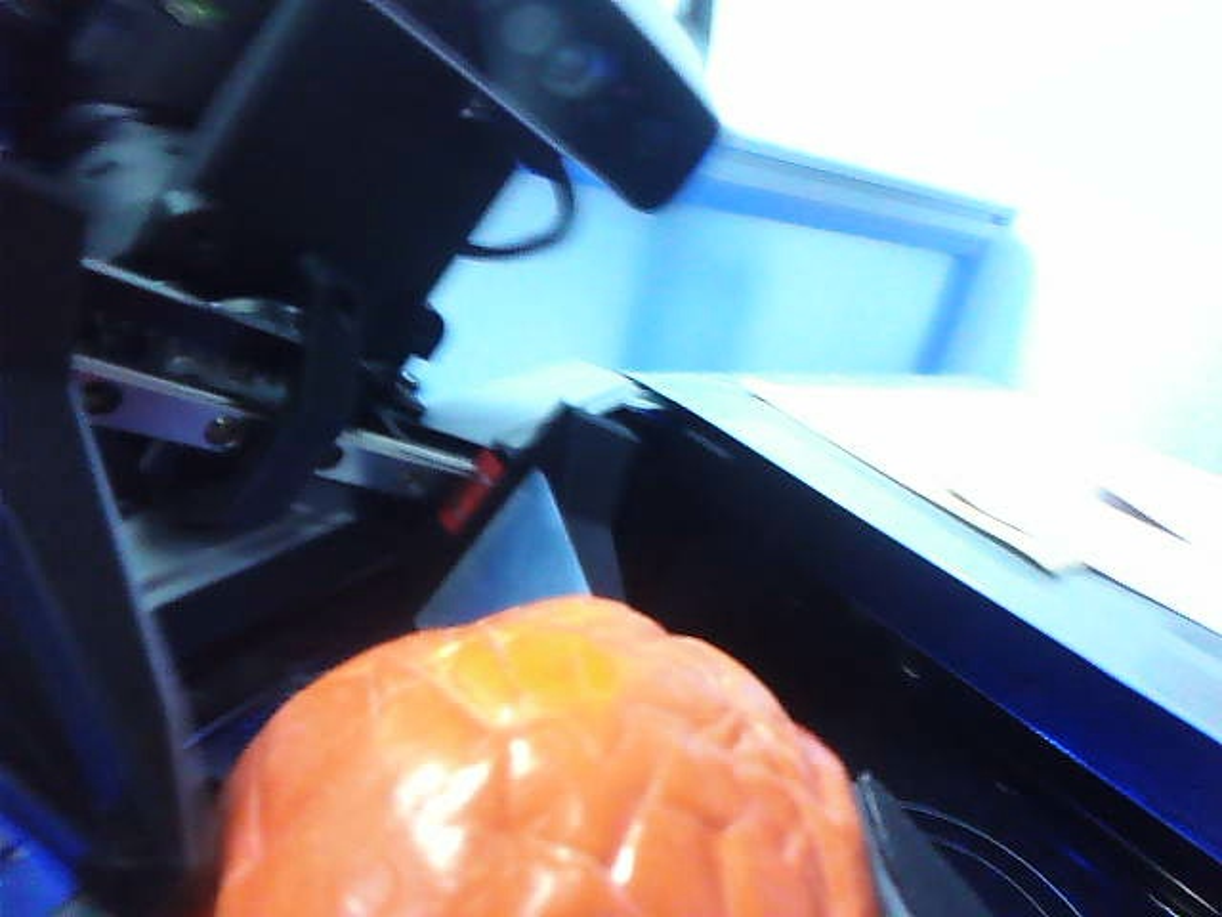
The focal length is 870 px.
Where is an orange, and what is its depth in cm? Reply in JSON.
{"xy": [548, 759], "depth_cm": 7.4}
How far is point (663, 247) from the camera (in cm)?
54.8
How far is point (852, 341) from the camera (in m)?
0.723
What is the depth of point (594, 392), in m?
0.309
